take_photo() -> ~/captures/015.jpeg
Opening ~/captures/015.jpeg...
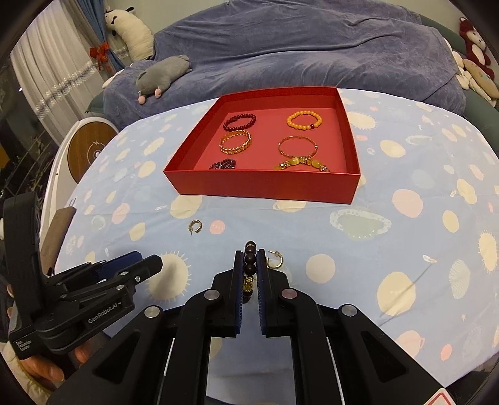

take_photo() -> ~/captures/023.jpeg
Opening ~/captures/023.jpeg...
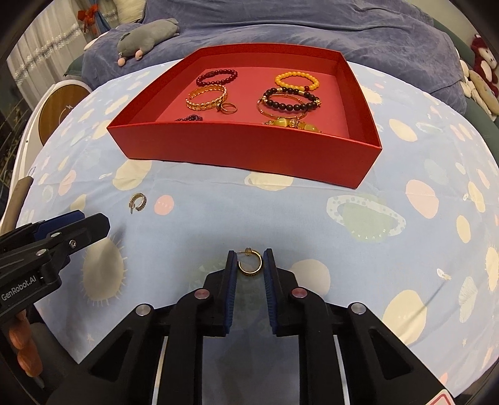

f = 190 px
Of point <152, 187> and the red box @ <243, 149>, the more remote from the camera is point <152, 187>.
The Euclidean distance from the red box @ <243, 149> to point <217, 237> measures 7 cm.
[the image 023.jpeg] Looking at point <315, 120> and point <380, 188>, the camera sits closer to point <380, 188>.
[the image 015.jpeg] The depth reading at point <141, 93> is 90 cm.
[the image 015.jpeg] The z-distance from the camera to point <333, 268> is 17 cm.
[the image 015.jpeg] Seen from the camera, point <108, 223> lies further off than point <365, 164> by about 6 cm.
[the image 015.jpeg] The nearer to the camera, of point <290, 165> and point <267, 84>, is point <290, 165>.
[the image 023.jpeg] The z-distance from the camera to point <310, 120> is 19 cm.
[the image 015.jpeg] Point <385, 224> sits 18 cm from the camera.
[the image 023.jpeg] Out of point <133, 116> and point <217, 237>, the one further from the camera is point <133, 116>.
